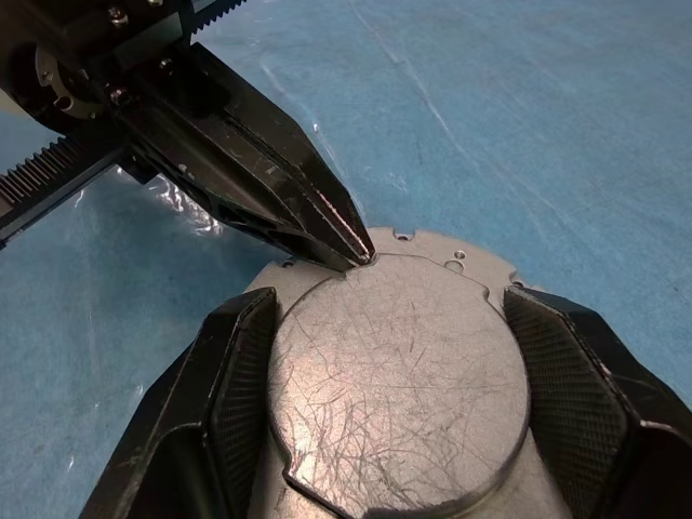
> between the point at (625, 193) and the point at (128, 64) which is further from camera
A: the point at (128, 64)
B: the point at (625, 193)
B
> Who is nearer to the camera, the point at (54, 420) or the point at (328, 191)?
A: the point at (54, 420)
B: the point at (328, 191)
B
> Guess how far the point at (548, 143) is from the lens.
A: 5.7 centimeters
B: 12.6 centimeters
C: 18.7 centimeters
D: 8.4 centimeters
C
